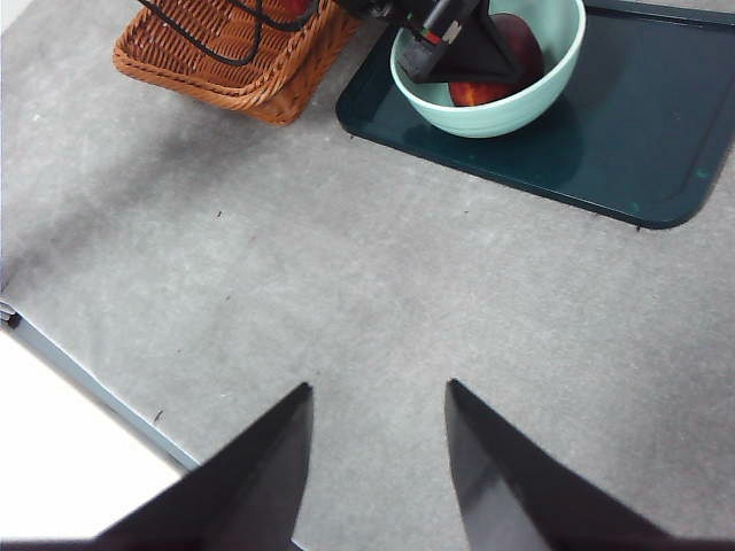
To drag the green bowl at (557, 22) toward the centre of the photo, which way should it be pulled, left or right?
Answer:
left
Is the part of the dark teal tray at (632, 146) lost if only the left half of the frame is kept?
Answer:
yes
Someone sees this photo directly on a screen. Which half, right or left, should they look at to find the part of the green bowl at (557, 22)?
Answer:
right
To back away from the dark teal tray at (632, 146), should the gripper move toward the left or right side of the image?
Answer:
left
